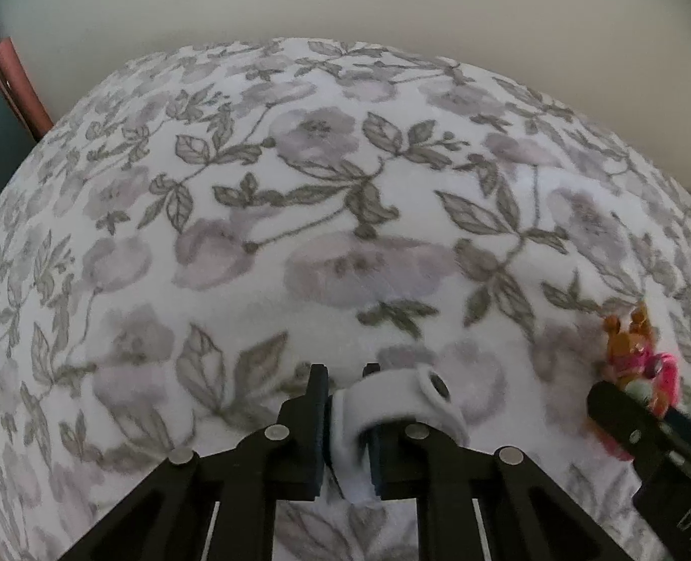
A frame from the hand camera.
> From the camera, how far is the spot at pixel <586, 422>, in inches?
approx. 4.5 in
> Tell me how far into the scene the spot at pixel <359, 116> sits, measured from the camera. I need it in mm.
approx. 212 mm
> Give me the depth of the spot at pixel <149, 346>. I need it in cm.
approx. 13.8 cm
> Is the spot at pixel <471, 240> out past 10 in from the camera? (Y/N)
N
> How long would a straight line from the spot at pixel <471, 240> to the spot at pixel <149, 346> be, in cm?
approx. 17.7 cm
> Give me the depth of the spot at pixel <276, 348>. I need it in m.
approx. 0.137 m
